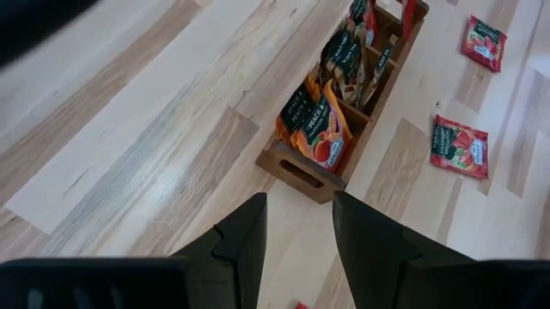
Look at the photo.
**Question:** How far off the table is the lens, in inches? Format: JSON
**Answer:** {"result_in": 10.5}

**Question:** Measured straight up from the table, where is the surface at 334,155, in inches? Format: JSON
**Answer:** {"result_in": 1.5}

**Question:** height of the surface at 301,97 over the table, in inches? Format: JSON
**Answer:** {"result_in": 2.4}

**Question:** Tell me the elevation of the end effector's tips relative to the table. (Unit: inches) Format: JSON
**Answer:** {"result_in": 6.3}

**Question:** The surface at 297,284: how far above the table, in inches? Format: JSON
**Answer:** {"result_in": 0.0}

